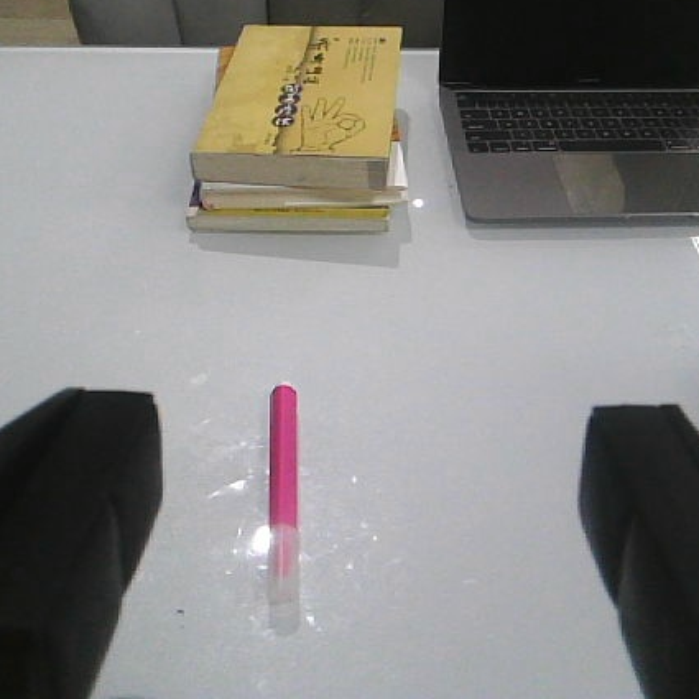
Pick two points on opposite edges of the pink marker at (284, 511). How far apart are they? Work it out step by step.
Actual span ≈ 12.5 cm
Opposite edges: (284, 384), (284, 602)
Span in pixels = 602 − 384 = 218 px
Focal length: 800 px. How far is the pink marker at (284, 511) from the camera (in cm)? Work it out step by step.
Depth = focal length × actual span / span in pixels = 800 × 12.5 / 218 = 45.9 cm
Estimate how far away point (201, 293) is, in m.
0.567
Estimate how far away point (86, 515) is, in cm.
8.2
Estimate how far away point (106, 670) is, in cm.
37.8
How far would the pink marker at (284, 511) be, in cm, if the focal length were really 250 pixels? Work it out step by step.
Depth = focal length × actual span / span in pixels = 250 × 12.5 / 218 = 14.3 cm
